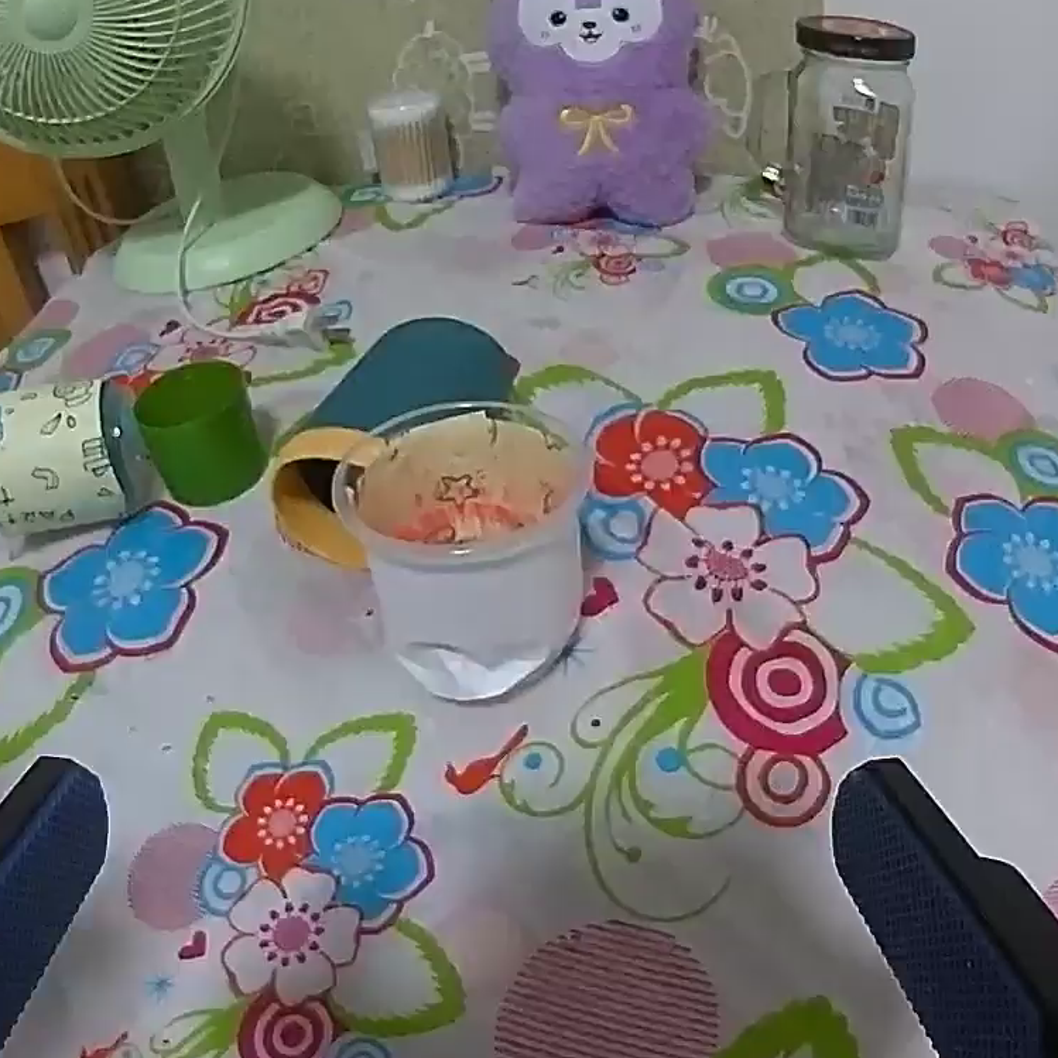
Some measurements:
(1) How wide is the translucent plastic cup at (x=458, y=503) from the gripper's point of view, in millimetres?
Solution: Around 63 mm across.
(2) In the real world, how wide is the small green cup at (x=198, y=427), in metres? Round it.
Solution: 0.05 m or so.
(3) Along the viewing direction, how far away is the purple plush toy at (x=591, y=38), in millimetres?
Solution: Maybe 474 mm.
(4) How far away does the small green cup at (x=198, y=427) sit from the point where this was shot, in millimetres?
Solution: That's 348 mm.
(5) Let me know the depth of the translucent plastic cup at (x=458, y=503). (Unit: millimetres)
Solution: Somewhere near 295 mm.
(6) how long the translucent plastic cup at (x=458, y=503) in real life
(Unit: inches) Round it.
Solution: About 4 in.
